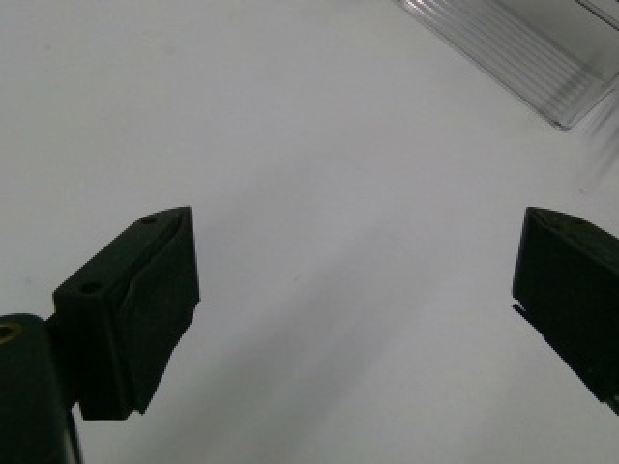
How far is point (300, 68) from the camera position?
27.0 cm

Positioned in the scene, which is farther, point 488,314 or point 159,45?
point 159,45

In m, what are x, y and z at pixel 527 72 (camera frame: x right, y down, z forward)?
(0.169, -0.124, 0.315)

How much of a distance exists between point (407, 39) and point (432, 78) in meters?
0.041

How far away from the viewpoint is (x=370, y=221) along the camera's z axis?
8.76 inches

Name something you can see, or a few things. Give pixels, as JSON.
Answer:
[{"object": "clear plastic tray", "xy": [558, 58]}]

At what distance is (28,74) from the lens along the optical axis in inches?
8.87

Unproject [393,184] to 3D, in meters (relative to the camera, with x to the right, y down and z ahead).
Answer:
(0.048, -0.027, 0.238)

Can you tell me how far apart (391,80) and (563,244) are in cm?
22.6

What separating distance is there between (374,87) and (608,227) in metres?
0.175

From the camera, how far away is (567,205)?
0.259 meters

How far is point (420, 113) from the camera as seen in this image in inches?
10.70

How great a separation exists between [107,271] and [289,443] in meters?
0.122

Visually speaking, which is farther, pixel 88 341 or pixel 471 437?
pixel 471 437

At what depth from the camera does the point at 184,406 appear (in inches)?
6.42

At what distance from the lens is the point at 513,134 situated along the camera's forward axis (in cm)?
28.1

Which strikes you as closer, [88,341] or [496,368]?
[88,341]

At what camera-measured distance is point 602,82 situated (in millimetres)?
321
